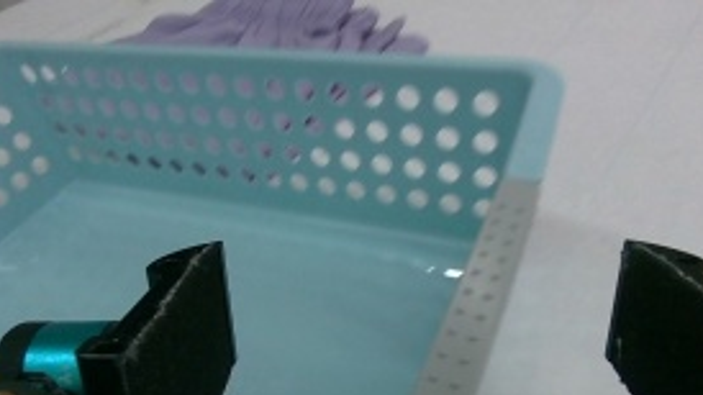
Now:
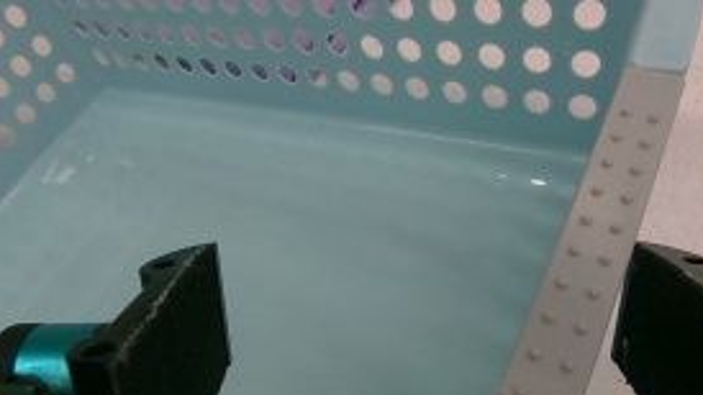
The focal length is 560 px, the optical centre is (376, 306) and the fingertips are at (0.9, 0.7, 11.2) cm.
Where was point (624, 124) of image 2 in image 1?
[501, 212]
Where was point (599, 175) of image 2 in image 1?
[485, 244]
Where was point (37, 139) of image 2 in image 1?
[6, 221]
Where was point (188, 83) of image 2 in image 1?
[154, 179]
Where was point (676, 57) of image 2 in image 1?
[534, 171]
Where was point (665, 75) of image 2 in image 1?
[528, 183]
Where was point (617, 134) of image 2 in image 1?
[496, 219]
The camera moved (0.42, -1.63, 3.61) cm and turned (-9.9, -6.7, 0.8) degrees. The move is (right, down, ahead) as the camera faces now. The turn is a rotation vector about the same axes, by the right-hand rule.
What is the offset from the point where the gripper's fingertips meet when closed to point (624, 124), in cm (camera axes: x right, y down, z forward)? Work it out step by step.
Same point in image 1: (501, 212)
Lens distortion: small
Without the rotation = (501, 212) rotated by (9.9, 6.7, -0.8) degrees = (578, 101)
Shift in x = 578 − 624 = -46 px
Pixels from centre = 578 − 376 = 202 px
Depth = (focal length × move right − pixels from centre × move ahead) ÷ shift = (560 × 0.42 − 202 × 3.61) ÷ (-46) = (235.2 − 729.22) ÷ (-46) = -494.02 ÷ (-46) = 10.7 cm
Right of the camera = (x − centre x) × depth ÷ focal length = (624 − 376) × 10.7 ÷ 560 = 4.7 cm
Down from the camera = (y − centre y) × depth ÷ focal length = (124 − 306) × 10.7 ÷ 560 = -3.5 cm
From the fingertips = (right, down, depth) − fingertips = (4.7, -3.5, 10.7) − (0.9, 0.7, 11.2) = (3.8, -4.2, -0.5) cm
Between the fingers? no
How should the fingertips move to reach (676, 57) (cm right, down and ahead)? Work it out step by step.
Same point in image 1: (534, 171)
Lens distortion: small
Without the rotation = (534, 171) rotated by (9.9, 6.7, -0.8) degrees = (617, 51)
Shift in x = 617 − 676 = -59 px
Pixels from centre = 617 − 376 = 241 px
Depth = (focal length × move right − pixels from centre × move ahead) ÷ shift = (560 × 0.42 − 241 × 3.61) ÷ (-59) = (235.2 − 870.01) ÷ (-59) = -634.81 ÷ (-59) = 10.8 cm
Right of the camera = (x − centre x) × depth ÷ focal length = (676 − 376) × 10.8 ÷ 560 = 5.8 cm
Down from the camera = (y − centre y) × depth ÷ focal length = (57 − 306) × 10.8 ÷ 560 = -4.8 cm
From the fingertips = (right, down, depth) − fingertips = (5.8, -4.8, 10.8) − (0.9, 0.7, 11.2) = (4.9, -5.5, -0.4) cm
Between the fingers? no
